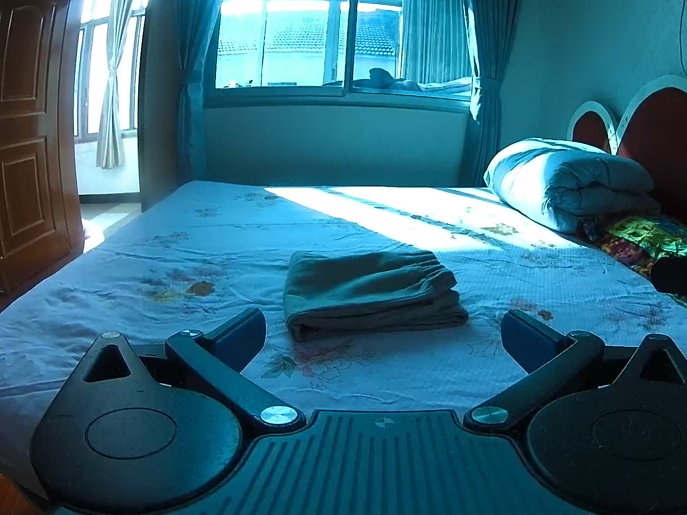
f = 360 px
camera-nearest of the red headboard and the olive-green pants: The olive-green pants
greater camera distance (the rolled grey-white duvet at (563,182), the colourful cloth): The rolled grey-white duvet
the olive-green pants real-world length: 295mm
